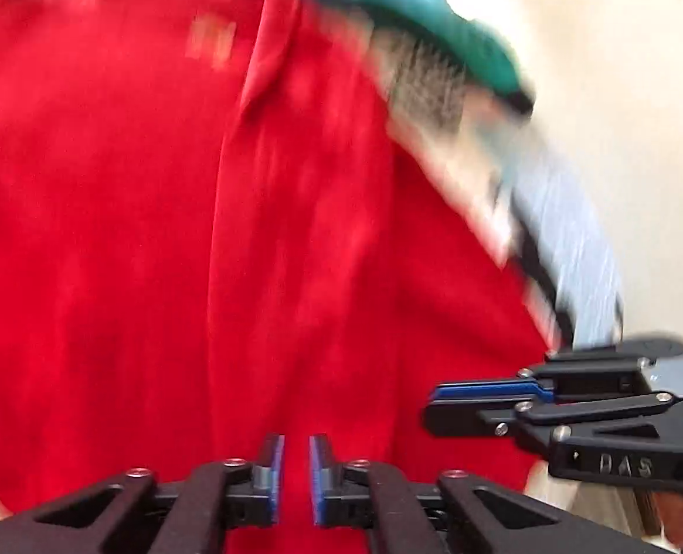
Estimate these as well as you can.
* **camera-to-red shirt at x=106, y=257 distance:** 0.195 metres
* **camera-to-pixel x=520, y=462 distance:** 0.302 metres
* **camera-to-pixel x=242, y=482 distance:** 0.095 metres
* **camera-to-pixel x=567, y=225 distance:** 0.563 metres
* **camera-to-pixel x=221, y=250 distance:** 0.233 metres
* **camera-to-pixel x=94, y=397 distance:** 0.166 metres
